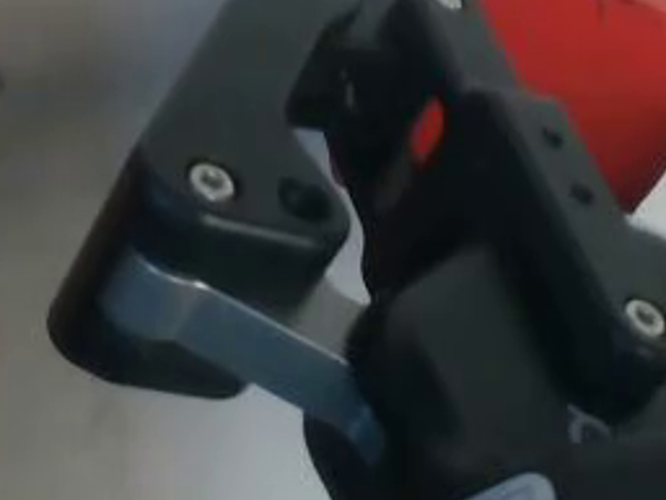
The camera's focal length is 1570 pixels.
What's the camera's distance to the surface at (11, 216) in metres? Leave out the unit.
0.314
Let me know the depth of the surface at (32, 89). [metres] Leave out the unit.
0.299
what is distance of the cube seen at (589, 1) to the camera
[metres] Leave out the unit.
0.224
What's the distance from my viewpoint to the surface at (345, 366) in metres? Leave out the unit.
0.151
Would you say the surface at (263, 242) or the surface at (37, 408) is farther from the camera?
surface at (37, 408)
